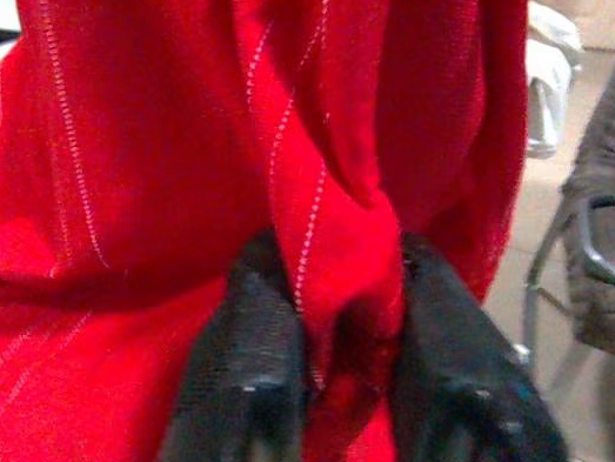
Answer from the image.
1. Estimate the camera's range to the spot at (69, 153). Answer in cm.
Roughly 9.8cm.
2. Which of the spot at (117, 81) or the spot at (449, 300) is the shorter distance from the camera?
That would be the spot at (449, 300).
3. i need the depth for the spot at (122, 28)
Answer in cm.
Its depth is about 8.6cm.
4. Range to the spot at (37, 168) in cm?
That's 11.5cm.
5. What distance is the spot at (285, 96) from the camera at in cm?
6.9cm, roughly.
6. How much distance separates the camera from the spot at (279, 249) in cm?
Looks like 7.3cm.
